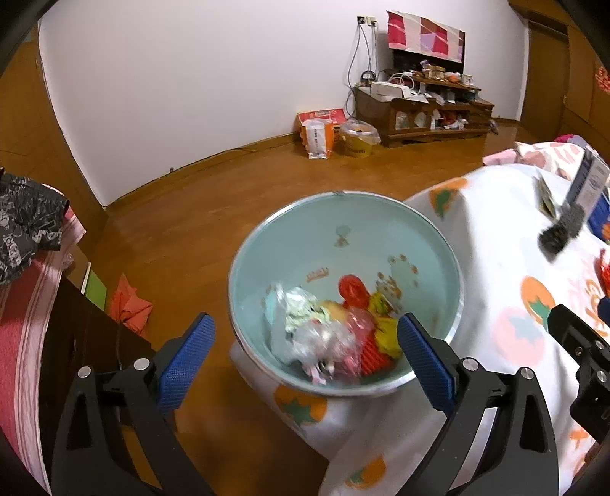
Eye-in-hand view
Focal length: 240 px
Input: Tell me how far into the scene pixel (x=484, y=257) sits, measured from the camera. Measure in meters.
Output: 0.177 meters
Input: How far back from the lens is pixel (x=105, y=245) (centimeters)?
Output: 126.0 centimeters
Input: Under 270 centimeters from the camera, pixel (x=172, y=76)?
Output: yes
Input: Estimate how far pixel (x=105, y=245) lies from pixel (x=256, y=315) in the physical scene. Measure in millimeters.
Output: 1750 millimeters
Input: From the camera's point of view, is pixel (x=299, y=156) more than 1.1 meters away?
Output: yes
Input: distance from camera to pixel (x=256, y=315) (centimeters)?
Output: 23.8 centimeters
